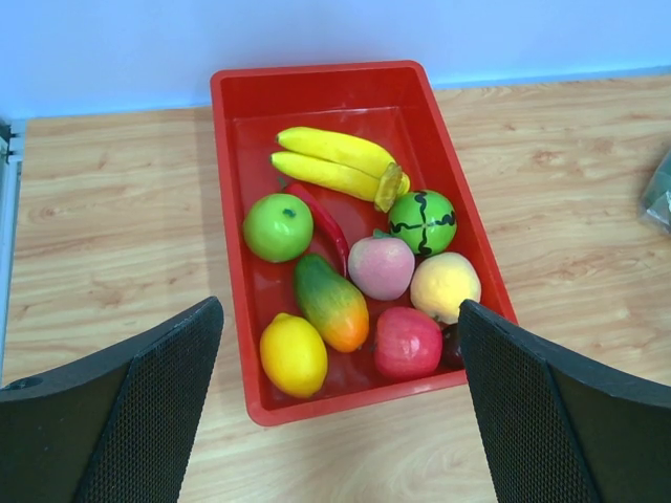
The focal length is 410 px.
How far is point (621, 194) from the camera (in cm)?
62.9
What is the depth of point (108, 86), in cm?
55.0
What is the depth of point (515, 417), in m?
0.100
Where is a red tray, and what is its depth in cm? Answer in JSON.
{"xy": [315, 96], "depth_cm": 58.3}
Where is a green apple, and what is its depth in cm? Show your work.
Location: (278, 225)
Endpoints: (263, 259), (294, 196)
Apparent size = sqrt((294 - 263)^2 + (259 - 196)^2) = 70 px
Physical size ≈ 8.1 cm
Depth = focal length * physical size / apparent size = 410 * 8.1 / 70 = 47.4 cm
